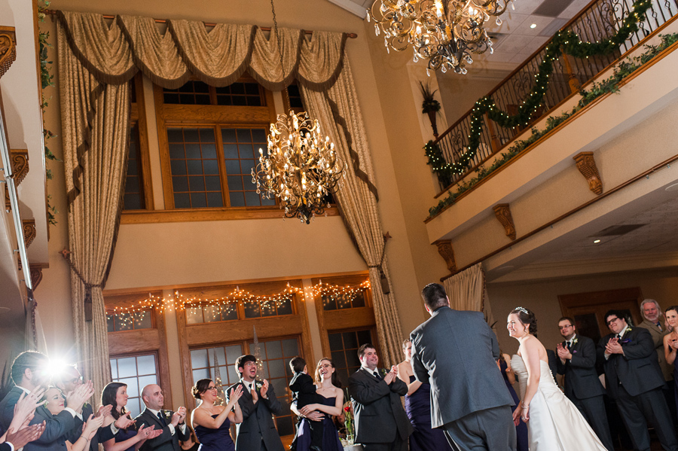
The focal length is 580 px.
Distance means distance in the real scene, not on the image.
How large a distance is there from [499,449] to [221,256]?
20.9ft

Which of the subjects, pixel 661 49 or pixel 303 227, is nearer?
pixel 661 49

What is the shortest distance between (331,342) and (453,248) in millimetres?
2551

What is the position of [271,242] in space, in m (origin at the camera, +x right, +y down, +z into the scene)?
(-1.09, 0.28, 9.41)

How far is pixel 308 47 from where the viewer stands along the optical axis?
34.1ft

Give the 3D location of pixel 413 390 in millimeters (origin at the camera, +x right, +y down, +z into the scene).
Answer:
(686, 1525, 5371)

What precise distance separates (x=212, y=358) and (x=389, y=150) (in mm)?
4783

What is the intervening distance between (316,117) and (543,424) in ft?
22.5

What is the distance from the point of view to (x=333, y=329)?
9625 millimetres

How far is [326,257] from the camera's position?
9602 millimetres

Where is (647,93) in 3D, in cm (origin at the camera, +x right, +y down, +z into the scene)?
(302, -129, 568)

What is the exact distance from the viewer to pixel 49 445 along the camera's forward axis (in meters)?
3.42

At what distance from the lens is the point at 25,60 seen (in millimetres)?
3951

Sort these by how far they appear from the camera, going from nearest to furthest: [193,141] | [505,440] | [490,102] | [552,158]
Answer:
[505,440] < [552,158] < [490,102] < [193,141]

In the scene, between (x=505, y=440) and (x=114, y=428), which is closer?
(x=505, y=440)

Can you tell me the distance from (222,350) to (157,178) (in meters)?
2.94

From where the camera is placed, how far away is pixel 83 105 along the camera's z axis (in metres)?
8.84

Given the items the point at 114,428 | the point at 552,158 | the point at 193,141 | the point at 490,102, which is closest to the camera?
the point at 114,428

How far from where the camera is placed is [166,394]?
848cm

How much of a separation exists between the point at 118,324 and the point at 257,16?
5853 millimetres

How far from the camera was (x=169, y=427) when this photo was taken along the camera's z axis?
4566 millimetres

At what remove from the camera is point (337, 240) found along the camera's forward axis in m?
9.76

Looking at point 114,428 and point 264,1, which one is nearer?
point 114,428
